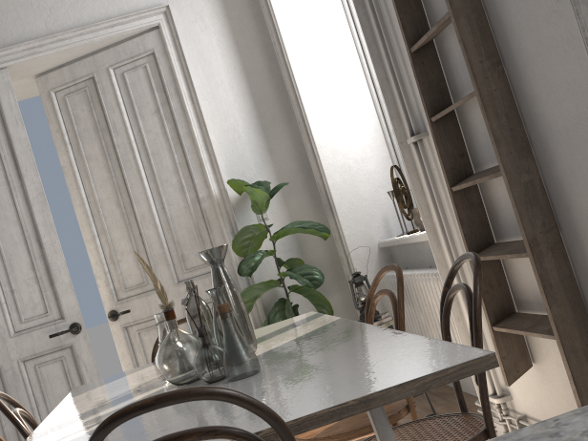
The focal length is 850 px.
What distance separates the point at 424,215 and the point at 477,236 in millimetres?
647

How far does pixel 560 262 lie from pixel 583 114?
50 centimetres

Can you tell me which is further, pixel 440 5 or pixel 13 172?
pixel 13 172

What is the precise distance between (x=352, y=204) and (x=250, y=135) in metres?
0.90

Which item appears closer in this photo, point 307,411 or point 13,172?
point 307,411

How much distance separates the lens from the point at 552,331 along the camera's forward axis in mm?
2578

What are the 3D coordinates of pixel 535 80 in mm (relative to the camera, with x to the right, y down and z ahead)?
(681, -394, 2414)

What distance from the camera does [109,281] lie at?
6035 millimetres

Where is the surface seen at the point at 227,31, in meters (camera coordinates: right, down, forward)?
(-0.46, -1.32, 5.90)

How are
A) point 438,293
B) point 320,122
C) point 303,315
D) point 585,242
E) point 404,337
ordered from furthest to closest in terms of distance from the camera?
point 320,122, point 438,293, point 303,315, point 585,242, point 404,337

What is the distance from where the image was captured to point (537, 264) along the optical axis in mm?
2510

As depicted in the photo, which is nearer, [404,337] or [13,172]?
[404,337]

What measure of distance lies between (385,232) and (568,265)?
306 centimetres

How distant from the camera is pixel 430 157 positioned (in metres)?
3.46

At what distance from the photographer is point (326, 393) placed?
1.74m

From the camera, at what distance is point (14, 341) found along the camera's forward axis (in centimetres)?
557

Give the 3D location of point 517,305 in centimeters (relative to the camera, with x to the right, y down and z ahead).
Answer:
(79, 30, 304)

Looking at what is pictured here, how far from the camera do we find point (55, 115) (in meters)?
6.07

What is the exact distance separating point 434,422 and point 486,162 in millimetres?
905

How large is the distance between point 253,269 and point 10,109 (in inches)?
79.6

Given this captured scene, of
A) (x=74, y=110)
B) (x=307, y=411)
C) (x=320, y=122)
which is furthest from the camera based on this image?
(x=74, y=110)

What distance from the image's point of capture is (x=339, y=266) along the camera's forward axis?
19.3ft

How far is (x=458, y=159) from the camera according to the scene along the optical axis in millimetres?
3027
